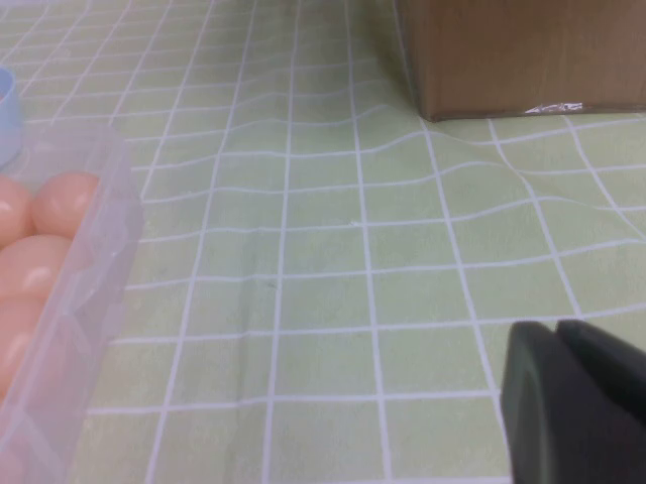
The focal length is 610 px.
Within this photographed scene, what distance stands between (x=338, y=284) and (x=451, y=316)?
0.062m

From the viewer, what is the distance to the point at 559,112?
436 mm

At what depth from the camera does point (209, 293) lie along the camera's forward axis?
0.332 m

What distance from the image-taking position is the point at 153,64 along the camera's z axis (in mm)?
575

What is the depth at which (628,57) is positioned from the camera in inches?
16.03

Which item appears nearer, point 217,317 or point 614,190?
point 217,317

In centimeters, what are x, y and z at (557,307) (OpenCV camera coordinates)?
(11.9, 2.9, 30.2)

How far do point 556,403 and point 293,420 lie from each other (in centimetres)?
19.5

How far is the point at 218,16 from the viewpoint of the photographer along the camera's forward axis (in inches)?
25.55

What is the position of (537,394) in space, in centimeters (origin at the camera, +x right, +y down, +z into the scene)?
(3.1, 2.1, 8.6)

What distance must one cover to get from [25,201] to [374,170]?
0.214m

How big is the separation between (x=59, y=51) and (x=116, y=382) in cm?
45.2

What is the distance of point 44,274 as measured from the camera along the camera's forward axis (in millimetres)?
297

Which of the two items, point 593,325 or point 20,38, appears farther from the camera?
point 20,38

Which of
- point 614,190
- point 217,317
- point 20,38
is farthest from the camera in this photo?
point 20,38

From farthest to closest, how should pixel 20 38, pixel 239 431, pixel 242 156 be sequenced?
pixel 20 38, pixel 242 156, pixel 239 431

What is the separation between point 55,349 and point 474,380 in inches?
7.00

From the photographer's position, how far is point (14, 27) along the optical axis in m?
0.688

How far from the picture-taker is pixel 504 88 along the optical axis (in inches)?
16.80

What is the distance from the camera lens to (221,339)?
307mm

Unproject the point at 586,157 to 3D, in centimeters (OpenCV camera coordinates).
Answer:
(17.5, -5.9, 39.5)

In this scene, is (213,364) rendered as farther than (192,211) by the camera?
No

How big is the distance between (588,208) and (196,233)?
23.2 centimetres
